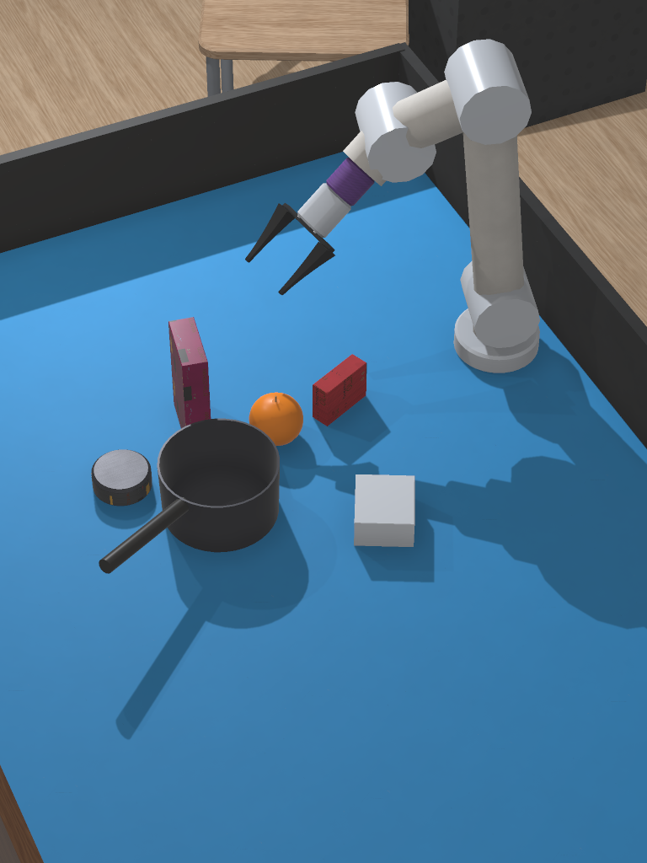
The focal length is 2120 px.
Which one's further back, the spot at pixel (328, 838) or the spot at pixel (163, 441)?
The spot at pixel (163, 441)
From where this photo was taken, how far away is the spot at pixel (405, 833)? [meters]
2.63m
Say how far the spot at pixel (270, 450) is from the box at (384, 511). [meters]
0.18m
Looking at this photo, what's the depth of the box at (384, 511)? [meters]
2.94m
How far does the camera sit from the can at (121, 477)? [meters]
3.00m
